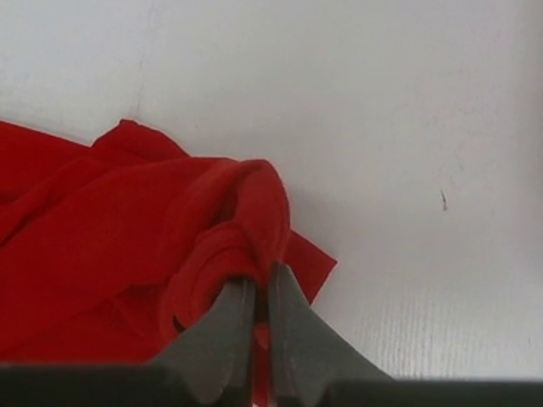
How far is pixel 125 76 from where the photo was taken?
0.397 m

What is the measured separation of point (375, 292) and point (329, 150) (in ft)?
0.315

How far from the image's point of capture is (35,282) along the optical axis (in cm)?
35.7

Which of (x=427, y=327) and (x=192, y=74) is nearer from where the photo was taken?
(x=427, y=327)

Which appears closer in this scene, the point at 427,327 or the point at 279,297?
the point at 279,297

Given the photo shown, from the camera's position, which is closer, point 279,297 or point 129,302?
point 279,297

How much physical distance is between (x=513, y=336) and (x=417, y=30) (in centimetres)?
20.7

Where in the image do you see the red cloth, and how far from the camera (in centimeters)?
(93, 249), 34.9 centimeters

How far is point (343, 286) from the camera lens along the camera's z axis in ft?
1.149

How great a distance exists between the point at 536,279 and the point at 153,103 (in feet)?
0.901

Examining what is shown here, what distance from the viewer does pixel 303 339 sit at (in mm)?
92

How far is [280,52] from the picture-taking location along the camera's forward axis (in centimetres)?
38.7

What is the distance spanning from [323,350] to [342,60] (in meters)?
0.318

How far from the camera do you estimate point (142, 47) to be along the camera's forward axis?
0.399 meters

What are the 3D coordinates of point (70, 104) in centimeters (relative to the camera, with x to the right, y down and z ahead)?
(-14.4, -7.0, 39.7)

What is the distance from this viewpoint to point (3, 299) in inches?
14.14

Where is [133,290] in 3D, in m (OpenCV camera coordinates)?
(-0.087, 0.055, 0.351)

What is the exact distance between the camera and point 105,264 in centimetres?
34.7
